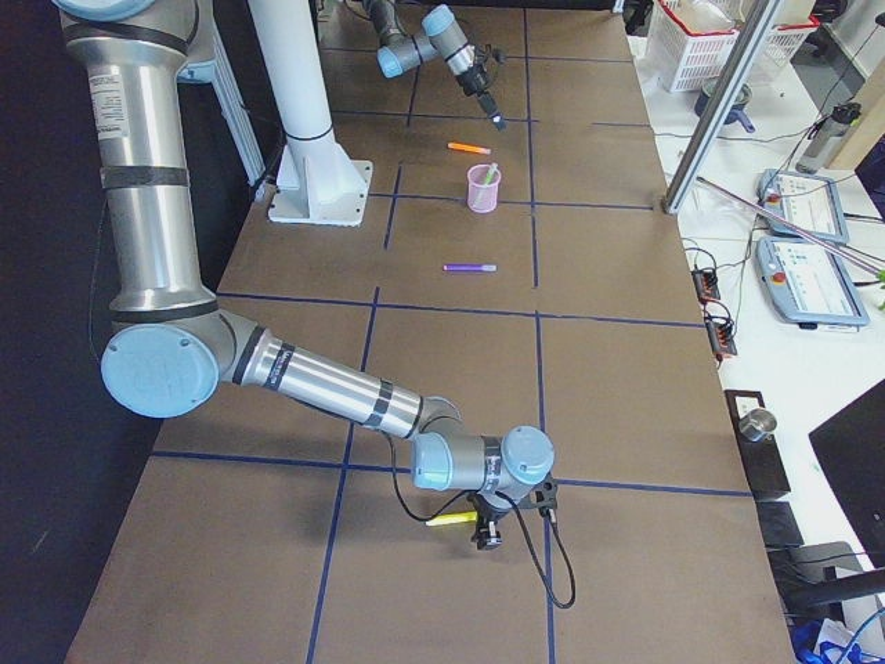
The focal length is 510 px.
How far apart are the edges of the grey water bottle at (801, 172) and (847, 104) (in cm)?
22.6
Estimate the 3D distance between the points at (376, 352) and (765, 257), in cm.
112.7
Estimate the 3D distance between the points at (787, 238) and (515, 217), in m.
0.809
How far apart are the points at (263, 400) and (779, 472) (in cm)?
109.4
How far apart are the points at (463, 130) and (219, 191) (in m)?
0.777
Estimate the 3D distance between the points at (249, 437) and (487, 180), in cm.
88.8
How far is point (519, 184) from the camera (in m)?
1.505
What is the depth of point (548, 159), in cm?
157.4
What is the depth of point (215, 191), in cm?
143.9
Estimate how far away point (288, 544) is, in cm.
93.9
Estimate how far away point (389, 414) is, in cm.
79.8
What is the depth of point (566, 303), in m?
1.259
